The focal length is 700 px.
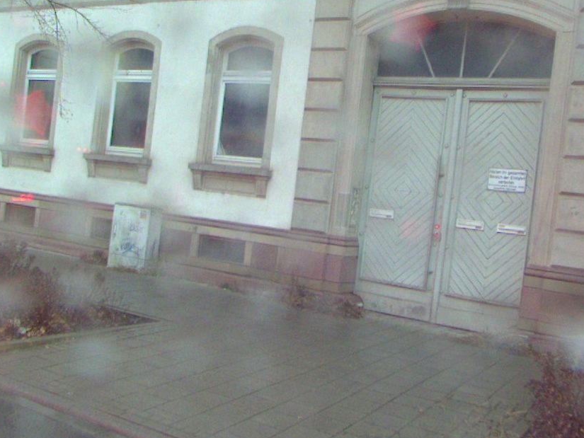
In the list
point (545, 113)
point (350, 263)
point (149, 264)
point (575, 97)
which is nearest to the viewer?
point (575, 97)

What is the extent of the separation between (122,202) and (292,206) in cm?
338

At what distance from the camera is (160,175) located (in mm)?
11621

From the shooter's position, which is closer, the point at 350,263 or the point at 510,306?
the point at 510,306

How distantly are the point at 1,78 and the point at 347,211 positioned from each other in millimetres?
8098

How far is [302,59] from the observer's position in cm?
1037

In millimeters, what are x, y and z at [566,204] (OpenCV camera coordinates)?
(3254, -173, 8423)

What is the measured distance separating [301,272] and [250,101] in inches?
107

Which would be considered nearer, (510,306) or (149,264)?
(510,306)

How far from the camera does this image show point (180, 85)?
11.5 m

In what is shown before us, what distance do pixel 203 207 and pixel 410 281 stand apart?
350 cm

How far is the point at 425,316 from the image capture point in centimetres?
976

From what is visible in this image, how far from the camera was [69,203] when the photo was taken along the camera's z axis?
12580 millimetres

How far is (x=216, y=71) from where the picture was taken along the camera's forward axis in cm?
1122

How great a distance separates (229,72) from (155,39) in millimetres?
1549

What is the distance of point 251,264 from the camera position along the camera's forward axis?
1061 centimetres

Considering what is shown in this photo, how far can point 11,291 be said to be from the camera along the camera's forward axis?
7.10 metres

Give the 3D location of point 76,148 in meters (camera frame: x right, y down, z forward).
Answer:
(-3.96, -1.23, 12.63)

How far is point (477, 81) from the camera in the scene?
954 cm

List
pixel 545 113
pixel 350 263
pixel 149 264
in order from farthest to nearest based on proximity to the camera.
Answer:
1. pixel 149 264
2. pixel 350 263
3. pixel 545 113

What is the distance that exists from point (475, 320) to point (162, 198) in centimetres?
535

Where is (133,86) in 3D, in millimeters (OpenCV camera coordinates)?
(-2809, -2250, 12193)

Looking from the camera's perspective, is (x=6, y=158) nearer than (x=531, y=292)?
No
